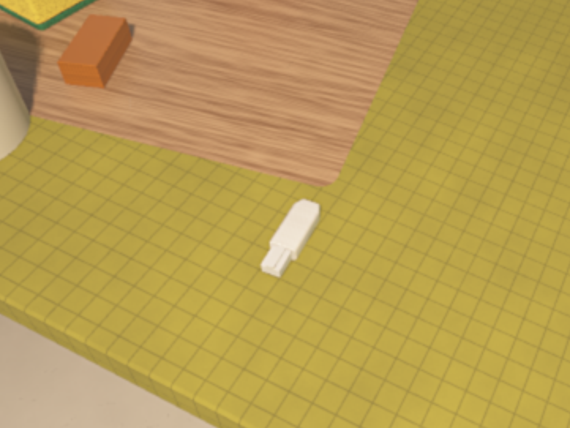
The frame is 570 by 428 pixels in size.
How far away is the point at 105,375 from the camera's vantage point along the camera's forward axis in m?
1.224

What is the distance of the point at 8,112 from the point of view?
1.567 feet

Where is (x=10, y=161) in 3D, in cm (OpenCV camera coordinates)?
(-17.1, -3.5, 48.6)

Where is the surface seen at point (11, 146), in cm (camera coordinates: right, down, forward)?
(-17.2, -4.6, 49.0)

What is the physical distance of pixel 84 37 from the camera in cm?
52.8

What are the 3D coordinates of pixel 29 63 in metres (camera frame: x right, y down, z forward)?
(-0.183, -0.112, 0.546)

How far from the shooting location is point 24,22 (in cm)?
57.8

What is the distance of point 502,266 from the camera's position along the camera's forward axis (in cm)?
40.4

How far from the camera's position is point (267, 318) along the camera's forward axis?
1.308ft

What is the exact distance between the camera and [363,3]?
57.6 centimetres

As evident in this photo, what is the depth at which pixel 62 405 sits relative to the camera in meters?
1.200

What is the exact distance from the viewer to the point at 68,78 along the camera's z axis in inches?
20.60
